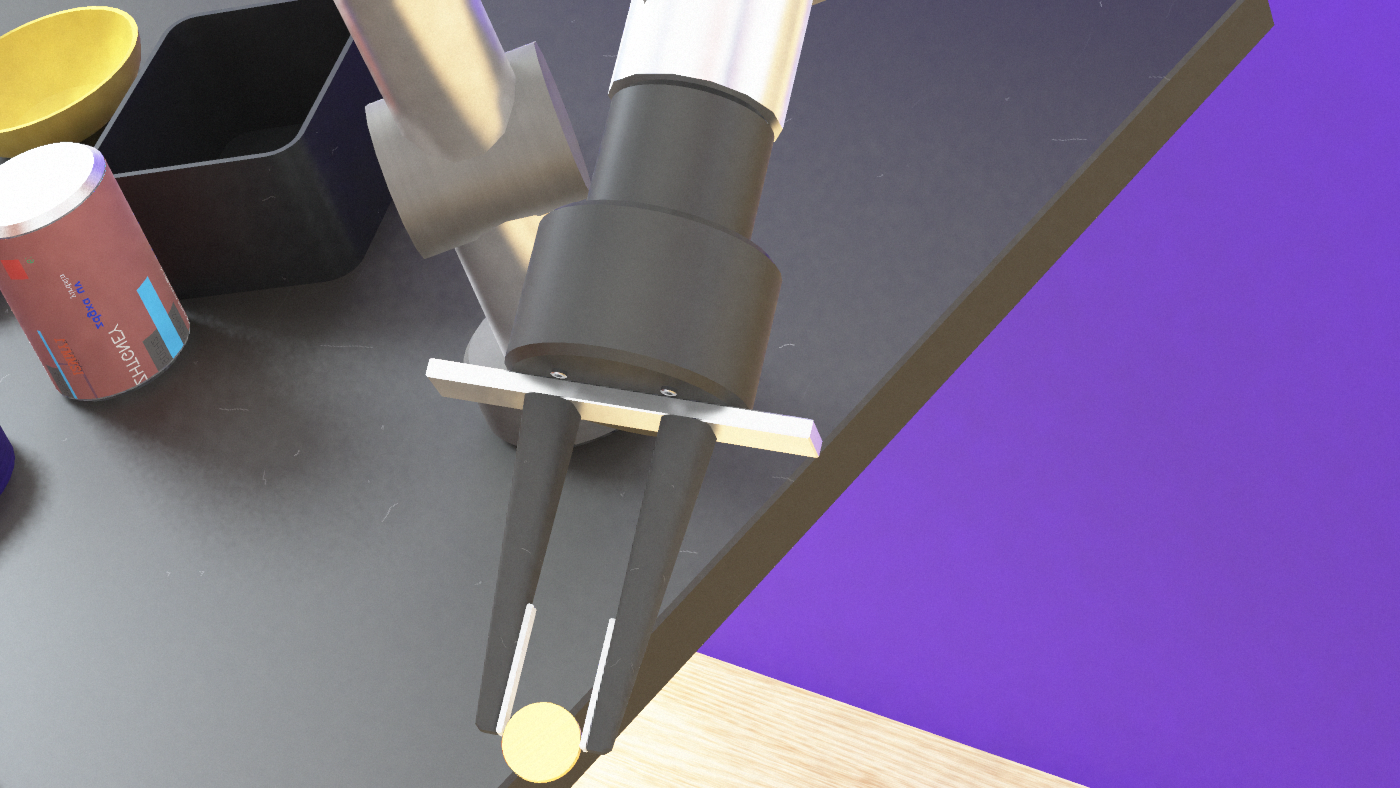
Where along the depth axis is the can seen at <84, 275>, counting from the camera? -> roughly 5 feet
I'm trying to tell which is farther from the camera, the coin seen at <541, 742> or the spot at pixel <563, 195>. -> the spot at pixel <563, 195>
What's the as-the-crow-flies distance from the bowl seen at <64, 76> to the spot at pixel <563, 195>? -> roughly 2 feet
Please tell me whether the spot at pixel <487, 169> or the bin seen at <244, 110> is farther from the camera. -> the bin seen at <244, 110>
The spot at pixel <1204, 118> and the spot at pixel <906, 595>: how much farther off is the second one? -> roughly 2 feet
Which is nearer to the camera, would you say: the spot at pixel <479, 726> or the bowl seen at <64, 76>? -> the spot at pixel <479, 726>
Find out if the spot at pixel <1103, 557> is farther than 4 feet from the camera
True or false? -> true
